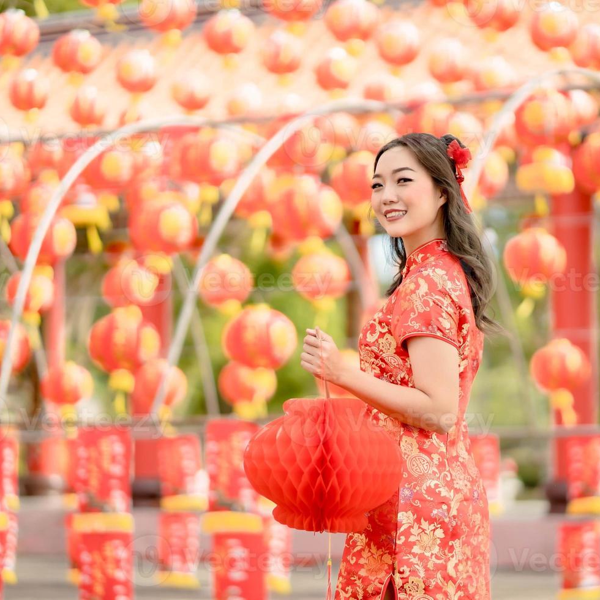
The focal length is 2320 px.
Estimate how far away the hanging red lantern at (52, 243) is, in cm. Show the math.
Opposite edges: (9, 238), (76, 238)
Real span ≈ 32.0 cm
Span in the image = 76 − 9 = 67 px
Distance from the camera = focal length × real span / span in the image = 2320 × 32.0 / 67 = 1108.1 cm
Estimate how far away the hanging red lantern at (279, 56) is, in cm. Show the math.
Opposite edges: (296, 36), (268, 71)
Real span ≈ 21.8 cm
Span in the image = √((296 − 268)² + (71 − 36)²) = 45 px
Distance from the camera = focal length × real span / span in the image = 2320 × 21.8 / 45 = 1123.9 cm
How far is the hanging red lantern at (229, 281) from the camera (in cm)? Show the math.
Opposite edges: (239, 259), (212, 306)
Real span ≈ 25.6 cm
Span in the image = √((239 − 212)² + (306 − 259)²) = 54 px
Distance from the camera = focal length × real span / span in the image = 2320 × 25.6 / 54 = 1099.9 cm
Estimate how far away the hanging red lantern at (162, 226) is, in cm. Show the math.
Opposite edges: (128, 226), (197, 226)
Real span ≈ 32.2 cm
Span in the image = 197 − 128 = 69 px
Distance from the camera = focal length × real span / span in the image = 2320 × 32.2 / 69 = 1082.7 cm
